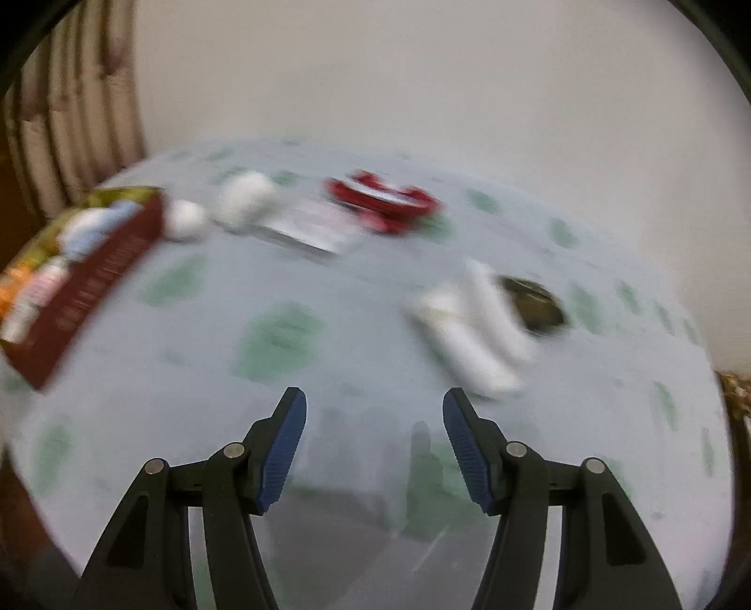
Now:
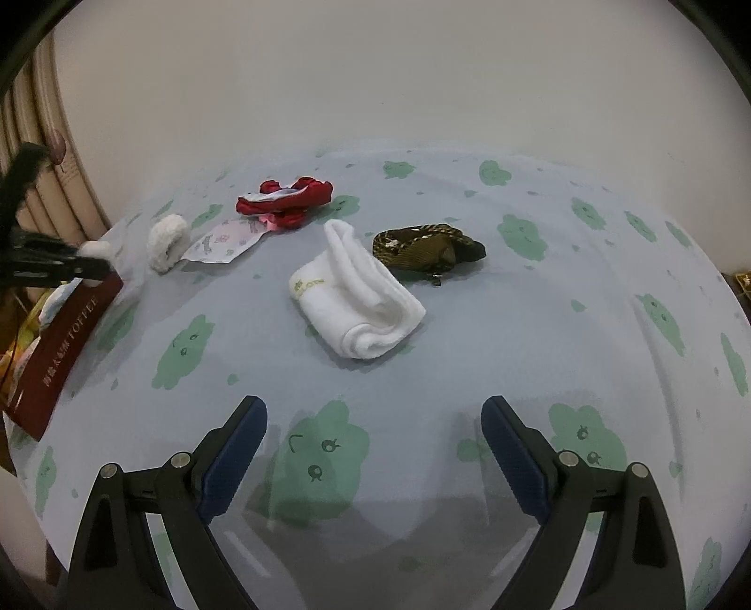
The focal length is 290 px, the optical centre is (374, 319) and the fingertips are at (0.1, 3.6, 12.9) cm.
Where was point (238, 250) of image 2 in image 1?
[338, 240]
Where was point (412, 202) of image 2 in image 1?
[501, 244]
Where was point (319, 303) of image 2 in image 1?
[463, 339]
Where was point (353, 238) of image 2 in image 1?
[491, 285]
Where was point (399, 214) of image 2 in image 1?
[493, 254]
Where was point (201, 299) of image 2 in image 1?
[292, 282]
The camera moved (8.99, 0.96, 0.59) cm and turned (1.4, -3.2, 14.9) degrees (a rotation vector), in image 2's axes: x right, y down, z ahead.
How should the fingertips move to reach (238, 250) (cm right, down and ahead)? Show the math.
In image 1: (338, 240)
Lens distortion: too large to triangulate
Depth by eye ≈ 23.6 cm
Right of the camera ≈ -12.2 cm
Down from the camera ≈ -6.2 cm
From the fingertips = (right, down, depth) - fingertips = (-12.2, -6.2, 23.6) - (0.1, 3.6, 12.9) = (-12.3, -9.8, 10.7) cm
Between the fingers? no
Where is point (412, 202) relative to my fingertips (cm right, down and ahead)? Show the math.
In image 1: (501, 244)
Lens distortion: too large to triangulate
Depth by eye ≈ 27.7 cm
Right of the camera ≈ 3.9 cm
Down from the camera ≈ -12.0 cm
From the fingertips = (right, down, depth) - fingertips = (3.9, -12.0, 27.7) - (0.1, 3.6, 12.9) = (3.8, -15.6, 14.8) cm
Between the fingers? no
